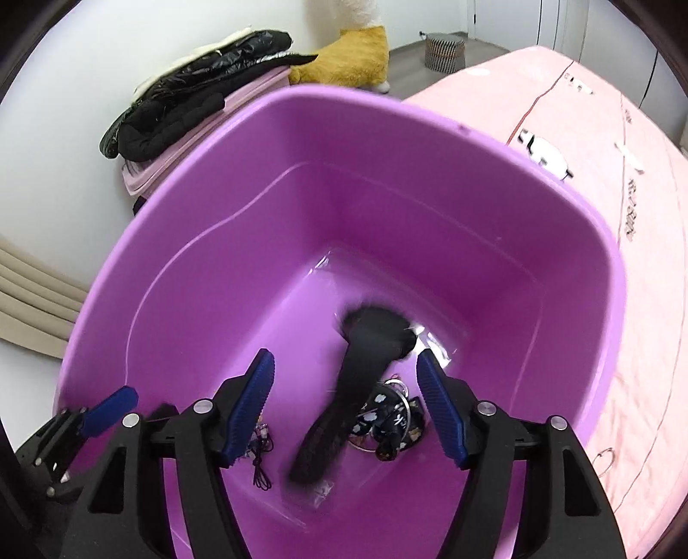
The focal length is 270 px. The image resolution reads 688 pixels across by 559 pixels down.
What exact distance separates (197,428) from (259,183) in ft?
0.57

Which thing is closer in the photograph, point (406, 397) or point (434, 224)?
point (434, 224)

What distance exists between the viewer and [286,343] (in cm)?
27.2

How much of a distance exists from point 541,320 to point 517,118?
1.421ft

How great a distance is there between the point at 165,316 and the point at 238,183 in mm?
114

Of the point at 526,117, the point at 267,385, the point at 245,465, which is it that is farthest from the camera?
the point at 526,117

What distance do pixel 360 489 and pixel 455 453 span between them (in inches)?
8.45

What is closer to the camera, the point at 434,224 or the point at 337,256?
the point at 434,224

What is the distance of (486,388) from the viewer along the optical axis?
15.7 cm

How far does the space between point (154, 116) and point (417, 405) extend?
951mm

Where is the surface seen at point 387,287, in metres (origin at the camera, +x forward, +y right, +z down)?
(0.275, 0.044, -0.006)

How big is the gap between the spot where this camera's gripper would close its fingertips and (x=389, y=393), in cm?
11.7

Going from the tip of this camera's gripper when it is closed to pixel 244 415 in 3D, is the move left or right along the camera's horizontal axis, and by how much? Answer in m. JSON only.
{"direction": "left", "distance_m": 0.034}

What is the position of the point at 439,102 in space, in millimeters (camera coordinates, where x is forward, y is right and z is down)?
(368, 171, -348)

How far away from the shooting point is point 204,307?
201 millimetres

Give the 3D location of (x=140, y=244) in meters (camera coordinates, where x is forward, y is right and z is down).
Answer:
(0.126, -0.127, -0.031)

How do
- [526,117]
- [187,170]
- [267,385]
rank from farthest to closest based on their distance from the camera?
1. [526,117]
2. [187,170]
3. [267,385]

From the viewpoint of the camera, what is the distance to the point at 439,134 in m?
0.12

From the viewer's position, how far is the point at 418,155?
13.6cm

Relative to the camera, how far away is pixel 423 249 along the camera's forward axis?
206 millimetres

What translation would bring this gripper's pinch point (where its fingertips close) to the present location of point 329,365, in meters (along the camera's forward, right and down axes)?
(0.129, -0.017, 0.035)

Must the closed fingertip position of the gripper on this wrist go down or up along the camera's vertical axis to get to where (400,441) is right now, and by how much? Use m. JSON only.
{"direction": "down", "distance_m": 0.091}

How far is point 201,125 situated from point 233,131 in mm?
678

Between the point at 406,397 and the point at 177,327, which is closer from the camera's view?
the point at 177,327

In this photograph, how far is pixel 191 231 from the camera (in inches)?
6.15

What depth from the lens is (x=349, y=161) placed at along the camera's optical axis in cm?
17.4

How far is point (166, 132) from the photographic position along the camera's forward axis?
20.24 inches
